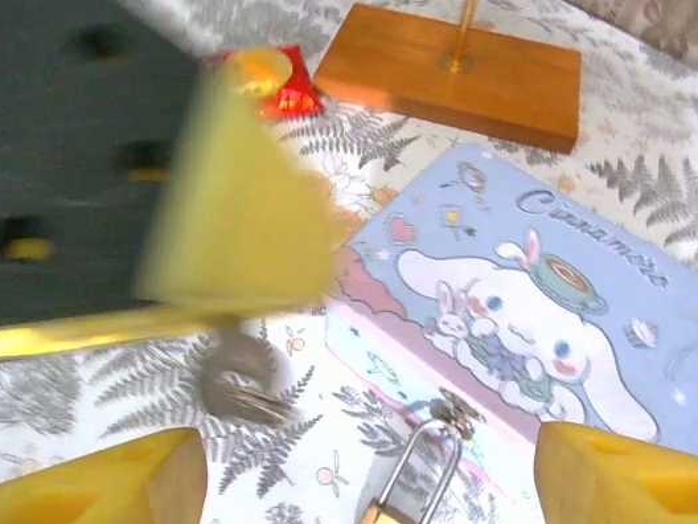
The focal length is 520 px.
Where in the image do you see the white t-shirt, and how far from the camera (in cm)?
I can't find the white t-shirt in this picture.

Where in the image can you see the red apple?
This photo doesn't show any red apple.

